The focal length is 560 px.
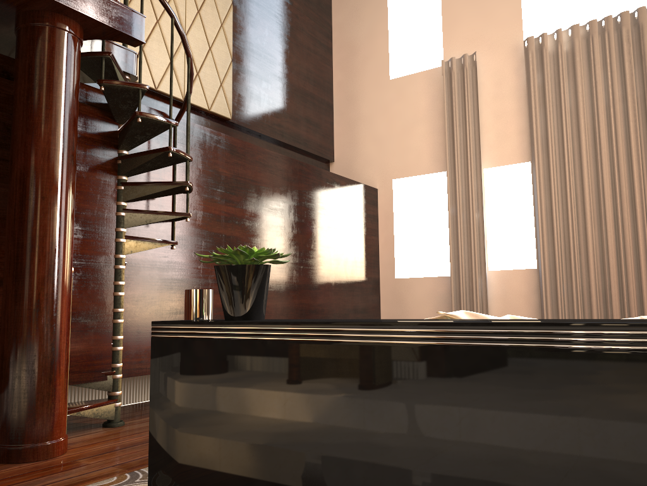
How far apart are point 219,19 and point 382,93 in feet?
7.07

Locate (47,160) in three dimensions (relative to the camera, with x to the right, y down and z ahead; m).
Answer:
(-1.36, -0.41, 2.77)

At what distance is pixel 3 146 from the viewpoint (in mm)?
2967

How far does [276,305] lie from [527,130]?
3071mm

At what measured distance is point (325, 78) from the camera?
686 centimetres

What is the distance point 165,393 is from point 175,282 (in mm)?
2459

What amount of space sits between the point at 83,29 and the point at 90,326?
5.48 feet

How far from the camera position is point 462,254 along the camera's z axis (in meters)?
5.77

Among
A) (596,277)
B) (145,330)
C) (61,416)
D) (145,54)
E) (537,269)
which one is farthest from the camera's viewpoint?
(537,269)

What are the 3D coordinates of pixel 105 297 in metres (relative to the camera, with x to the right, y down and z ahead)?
(-1.33, 0.33, 3.41)

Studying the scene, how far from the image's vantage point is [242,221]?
451cm

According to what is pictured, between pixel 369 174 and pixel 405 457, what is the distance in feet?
18.5

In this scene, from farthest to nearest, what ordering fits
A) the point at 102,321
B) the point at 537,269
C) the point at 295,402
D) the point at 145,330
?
the point at 537,269 > the point at 145,330 > the point at 102,321 > the point at 295,402

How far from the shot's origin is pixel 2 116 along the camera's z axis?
297cm

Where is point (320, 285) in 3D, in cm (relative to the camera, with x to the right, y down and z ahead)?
(-3, 41, 537)

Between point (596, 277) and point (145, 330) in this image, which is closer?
point (145, 330)

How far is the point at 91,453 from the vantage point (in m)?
2.75

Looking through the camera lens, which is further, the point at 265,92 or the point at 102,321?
the point at 265,92

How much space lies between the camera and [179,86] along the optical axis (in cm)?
481

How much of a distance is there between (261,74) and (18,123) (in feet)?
11.0

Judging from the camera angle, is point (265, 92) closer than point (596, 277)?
No

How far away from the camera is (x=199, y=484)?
140cm

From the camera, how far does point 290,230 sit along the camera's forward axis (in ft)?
16.5
